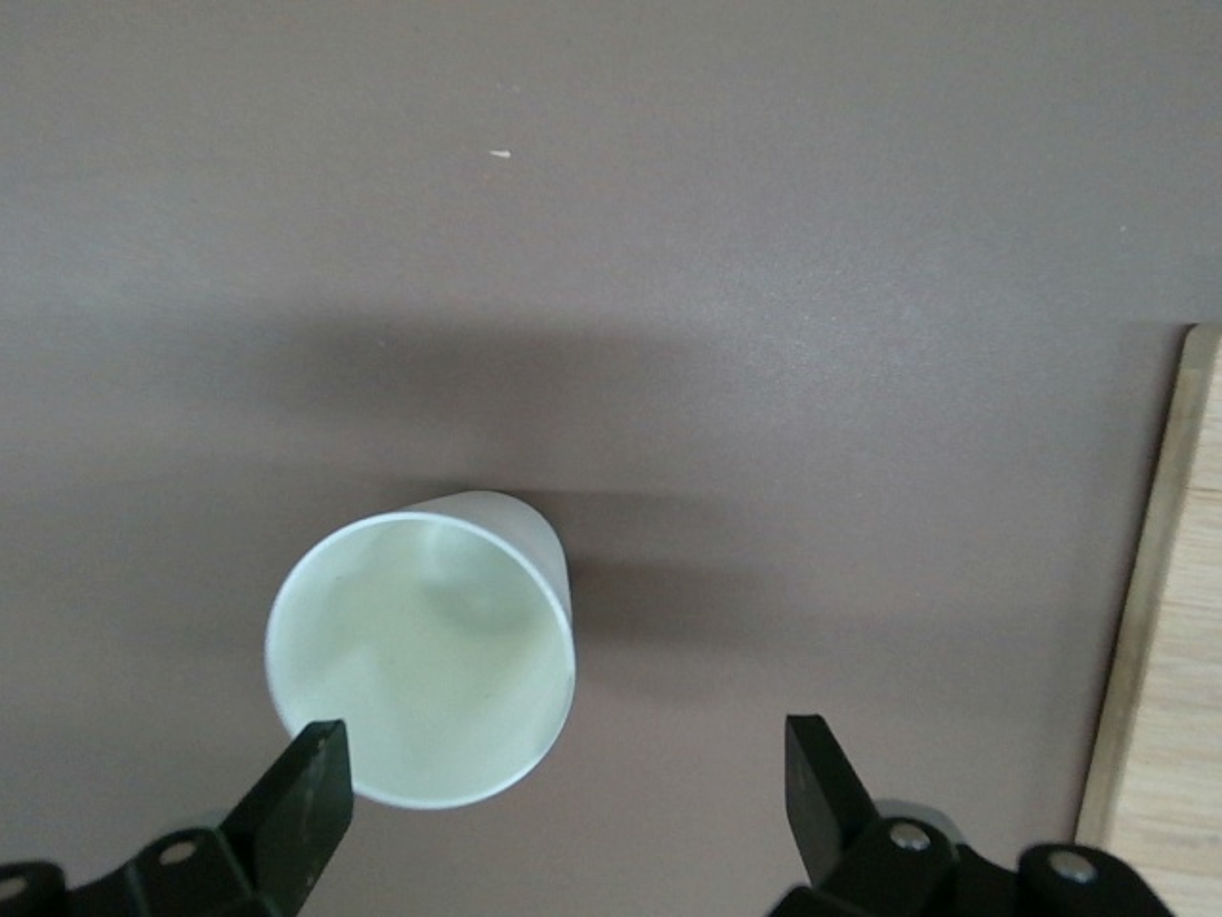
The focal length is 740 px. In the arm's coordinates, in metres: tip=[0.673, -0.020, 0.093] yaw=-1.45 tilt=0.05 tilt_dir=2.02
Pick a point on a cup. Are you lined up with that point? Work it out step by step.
Cup: pixel (430, 583)
Where the gripper would land: (577, 680)
Offset right in the image: about -0.057 m
Offset up in the image: about 0.006 m
Image right, in the arm's axes = (cos(yaw), sin(yaw)) = (cos(-1.45), sin(-1.45)) = (0.121, -0.993)
Image up, in the arm's axes = (-sin(yaw), cos(yaw)) = (0.993, 0.121)
Move = offset right * image right + offset up * image up = -0.057 * (0.121, -0.993) + 0.006 * (0.993, 0.121) = (-0.001, 0.057) m
Goal = tip + move = (0.673, -0.020) + (-0.001, 0.057) = (0.672, 0.037) m
Distance to move = sqrt((-0.001)^2 + 0.057^2) = 0.057 m
Lined up (within 0.02 m)? 0.057 >= 0.02, so no
